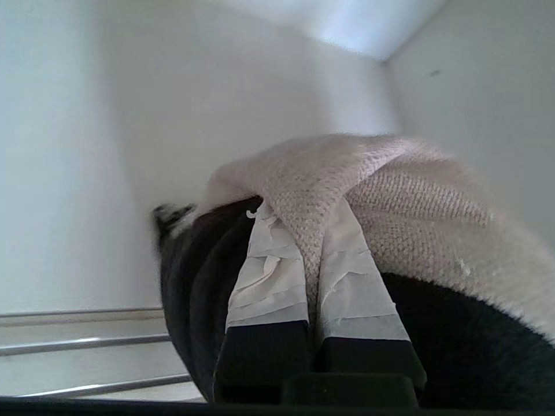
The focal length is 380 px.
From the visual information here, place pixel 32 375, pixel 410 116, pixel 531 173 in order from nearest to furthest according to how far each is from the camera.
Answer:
pixel 32 375
pixel 531 173
pixel 410 116

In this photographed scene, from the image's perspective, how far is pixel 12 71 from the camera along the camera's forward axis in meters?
0.412

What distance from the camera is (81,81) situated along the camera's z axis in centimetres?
45.3

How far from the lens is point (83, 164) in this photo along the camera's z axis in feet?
1.373

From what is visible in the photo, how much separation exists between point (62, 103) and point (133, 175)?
115 millimetres

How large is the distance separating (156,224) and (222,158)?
138 mm

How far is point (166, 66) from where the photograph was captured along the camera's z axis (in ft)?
1.726

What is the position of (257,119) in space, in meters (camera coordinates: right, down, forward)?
(-0.031, -0.134, 0.573)

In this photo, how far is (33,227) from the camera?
36.8 cm

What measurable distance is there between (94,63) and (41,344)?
0.335 metres

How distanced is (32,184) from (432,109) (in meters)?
0.621

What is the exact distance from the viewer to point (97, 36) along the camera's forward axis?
1.595 feet

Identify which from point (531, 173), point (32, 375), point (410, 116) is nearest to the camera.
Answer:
point (32, 375)

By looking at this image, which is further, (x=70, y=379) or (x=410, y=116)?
(x=410, y=116)

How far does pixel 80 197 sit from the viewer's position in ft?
1.326

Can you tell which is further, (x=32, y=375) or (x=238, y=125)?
(x=238, y=125)

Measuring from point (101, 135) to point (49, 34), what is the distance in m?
0.143

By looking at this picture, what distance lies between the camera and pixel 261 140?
1.853ft

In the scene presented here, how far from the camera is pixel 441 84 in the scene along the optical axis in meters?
0.665

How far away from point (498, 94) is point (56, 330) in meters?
0.644

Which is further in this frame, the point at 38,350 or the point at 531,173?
the point at 531,173

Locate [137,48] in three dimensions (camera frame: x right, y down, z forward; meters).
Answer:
(-0.191, -0.217, 0.511)

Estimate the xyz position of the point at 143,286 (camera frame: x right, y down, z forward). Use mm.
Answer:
(-143, 83, 398)
